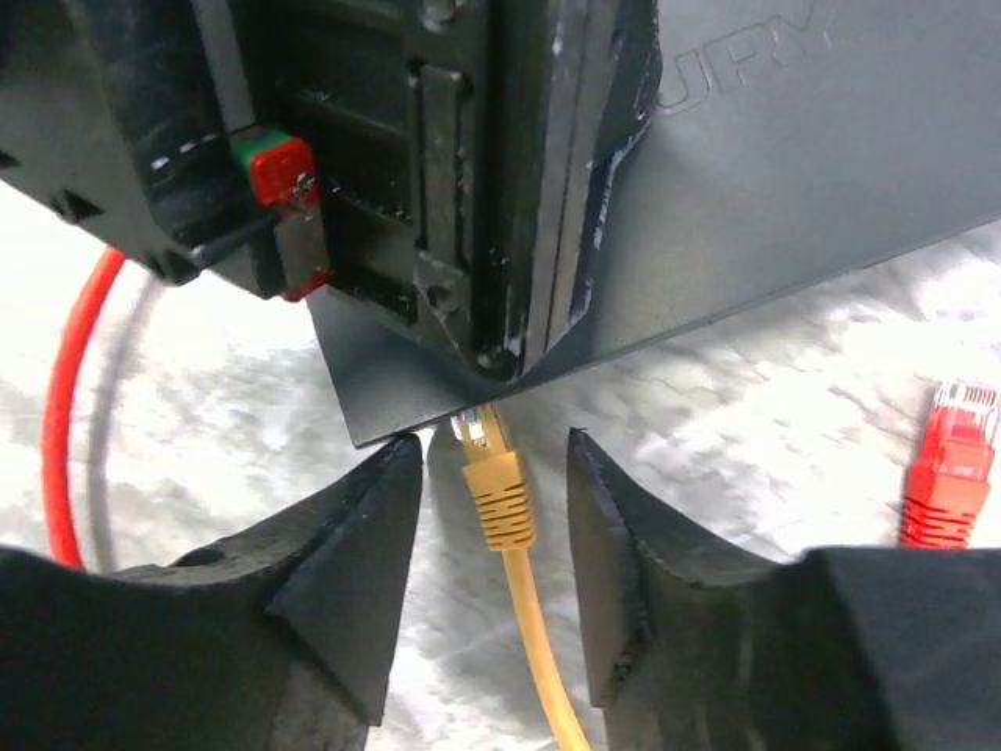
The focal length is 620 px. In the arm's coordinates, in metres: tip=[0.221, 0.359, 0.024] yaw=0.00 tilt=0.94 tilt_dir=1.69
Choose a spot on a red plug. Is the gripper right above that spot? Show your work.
Red plug: at (947, 477)
Going straight down, the gripper lands at: (493, 447)
Offset right in the image ≈ 0.105 m
Offset up in the image ≈ -0.007 m
Image right, in the arm's axes = (cos(yaw), sin(yaw)) = (cos(0.00), sin(0.00)) = (1.000, 0.000)
Image up, in the arm's axes = (-sin(yaw), cos(yaw)) = (0.000, 1.000)
Move = offset right × image right + offset up × image up = 0.105 × (1.000, 0.000) + (-0.007) × (0.000, 1.000) = (0.105, -0.007) m
Target = tip + move = (0.221, 0.359) + (0.105, -0.007) = (0.326, 0.352) m
Length of the move = √(0.105² + (-0.007)²) = 0.105 m
Lined up (within 0.02 m)? 0.105 ≥ 0.02, so no
